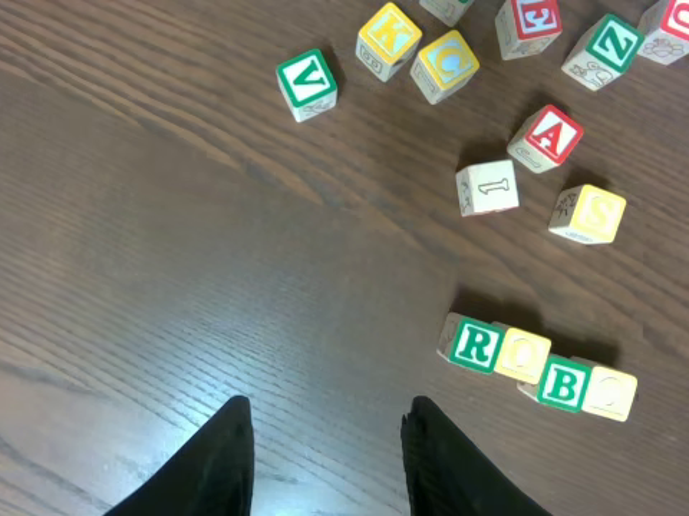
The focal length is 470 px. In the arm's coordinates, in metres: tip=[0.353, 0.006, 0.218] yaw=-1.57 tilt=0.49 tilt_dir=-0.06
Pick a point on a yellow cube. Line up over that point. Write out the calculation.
Yellow cube: pixel (587, 214)
Spot straight below the gripper: (313, 316)
Gap right in the picture ≈ 0.172 m
Gap up in the picture ≈ 0.068 m
Picture right, in the arm's axes = (cos(yaw), sin(yaw)) = (cos(-1.57), sin(-1.57)) = (0.001, -1.000)
Picture up, in the arm's axes = (-sin(yaw), cos(yaw)) = (1.000, 0.001)
Move = gap right × picture right + gap up × picture up = 0.172 × (0.001, -1.000) + 0.068 × (1.000, 0.001) = (0.068, -0.172) m
Goal = tip + move = (0.353, 0.006) + (0.068, -0.172) = (0.421, -0.166) m
Length of the move = √(0.068² + (-0.172)²) = 0.185 m
Already lined up (within 0.02 m)? 0.185 ≥ 0.02, so no
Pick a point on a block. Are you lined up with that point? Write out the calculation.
Block: pixel (597, 63)
Spot straight below the gripper: (313, 316)
Gap right in the picture ≈ 0.181 m
Gap up in the picture ≈ 0.166 m
Picture right, in the arm's axes = (cos(yaw), sin(yaw)) = (cos(-1.57), sin(-1.57)) = (0.001, -1.000)
Picture up, in the arm's axes = (-sin(yaw), cos(yaw)) = (1.000, 0.001)
Move = gap right × picture right + gap up × picture up = 0.181 × (0.001, -1.000) + 0.166 × (1.000, 0.001) = (0.166, -0.181) m
Goal = tip + move = (0.353, 0.006) + (0.166, -0.181) = (0.519, -0.175) m
Length of the move = √(0.166² + (-0.181)²) = 0.246 m
Lined up (within 0.02 m)? 0.246 ≥ 0.02, so no
